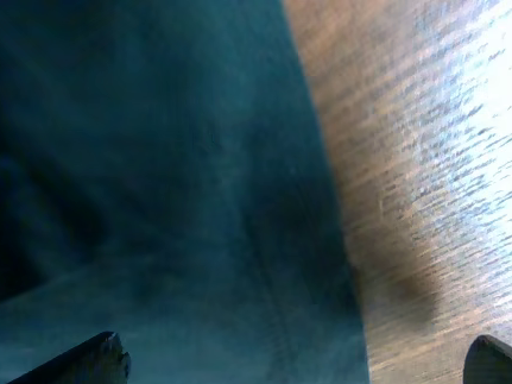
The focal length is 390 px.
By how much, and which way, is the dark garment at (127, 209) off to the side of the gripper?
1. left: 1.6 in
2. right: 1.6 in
1.

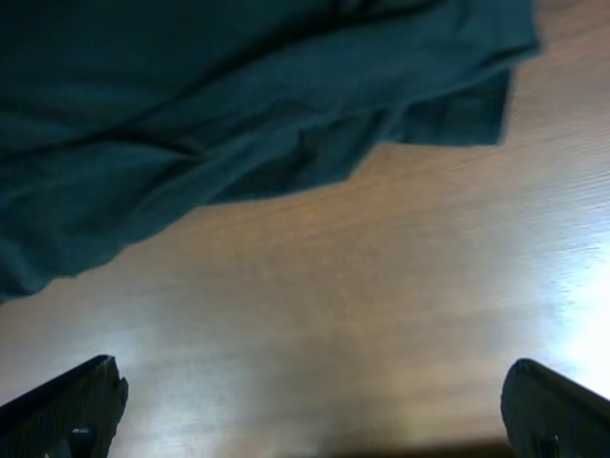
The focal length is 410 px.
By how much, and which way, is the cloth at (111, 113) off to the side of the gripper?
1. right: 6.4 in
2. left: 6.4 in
2.

